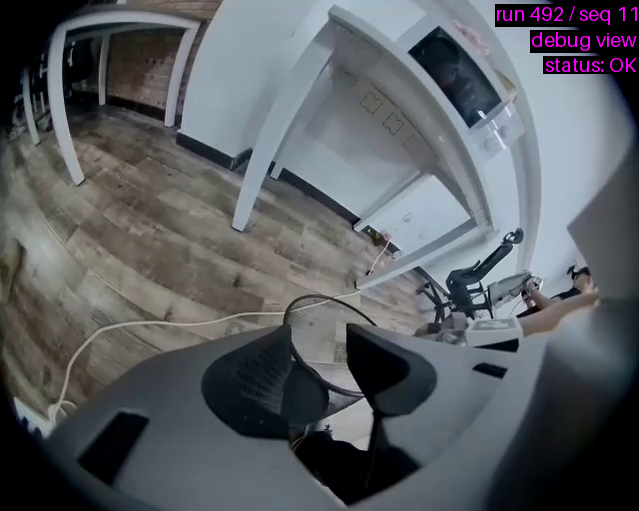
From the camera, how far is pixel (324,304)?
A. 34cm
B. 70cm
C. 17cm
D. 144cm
B.
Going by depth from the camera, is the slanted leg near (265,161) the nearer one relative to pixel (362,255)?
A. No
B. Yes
B.
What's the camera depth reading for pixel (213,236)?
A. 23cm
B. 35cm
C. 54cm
C.
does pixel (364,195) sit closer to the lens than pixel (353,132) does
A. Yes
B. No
B.
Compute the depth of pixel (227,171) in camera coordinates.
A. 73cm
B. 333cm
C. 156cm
A.
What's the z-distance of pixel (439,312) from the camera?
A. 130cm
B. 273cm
A.
